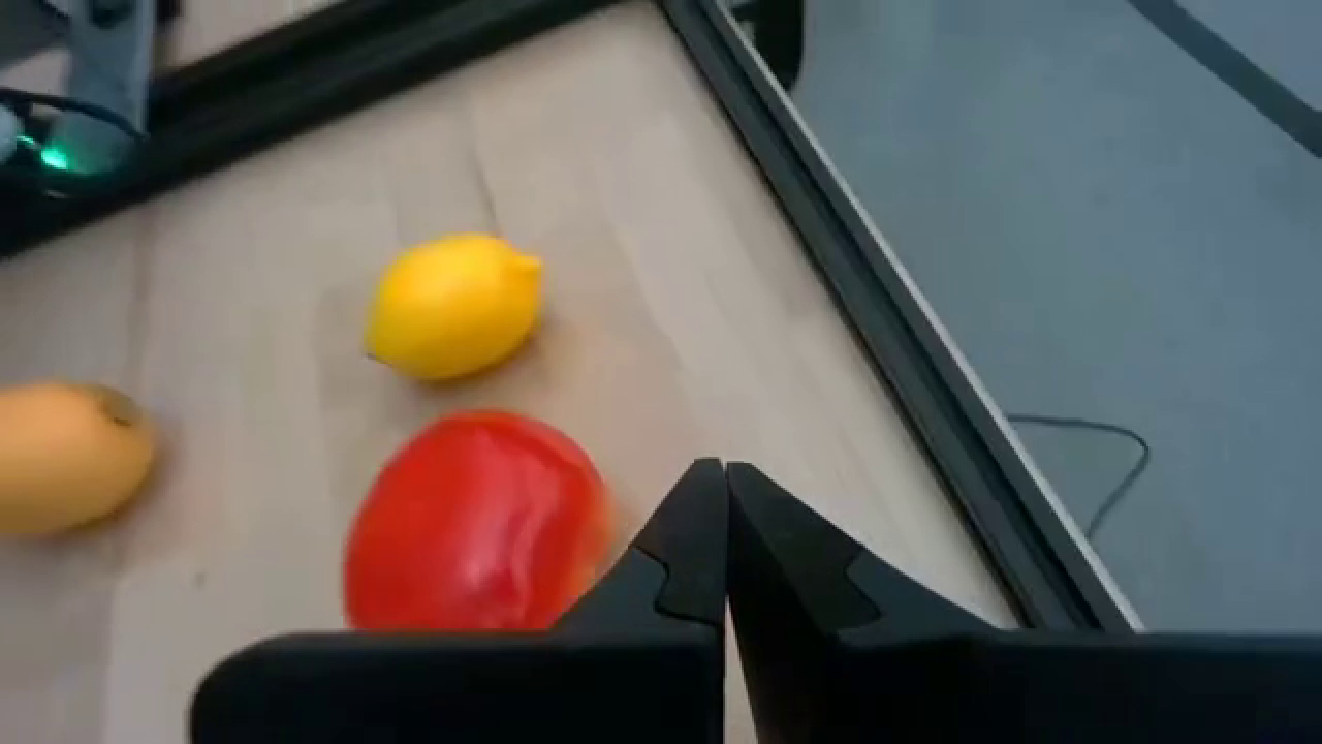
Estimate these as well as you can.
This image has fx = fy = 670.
What's the lemon at x=451, y=321's width, in metres? Just the number.
Answer: 0.056
How far from the lemon at x=451, y=321 is the orange tomato-like fruit at x=480, y=538, in metres? Just the number.
Answer: 0.091
I want to know how far the lemon at x=451, y=321 is from the camera. Answer in metres. Just the number.
Answer: 0.238
What distance separates the orange tomato-like fruit at x=480, y=538 from the camera, in metres? Just the number.
Answer: 0.178
